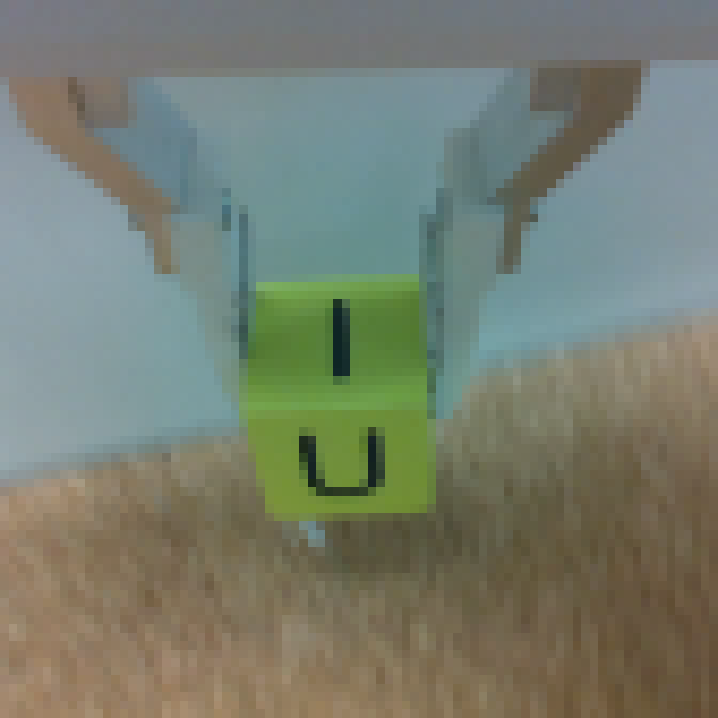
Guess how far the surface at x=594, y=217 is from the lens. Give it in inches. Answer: 10 inches
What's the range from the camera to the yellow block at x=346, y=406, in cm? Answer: 18 centimetres
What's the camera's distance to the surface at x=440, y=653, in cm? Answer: 22 centimetres
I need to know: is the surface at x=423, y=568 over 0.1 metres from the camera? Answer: yes
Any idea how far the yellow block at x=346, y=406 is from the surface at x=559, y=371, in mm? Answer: 100 millimetres
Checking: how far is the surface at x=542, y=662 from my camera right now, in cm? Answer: 22 centimetres
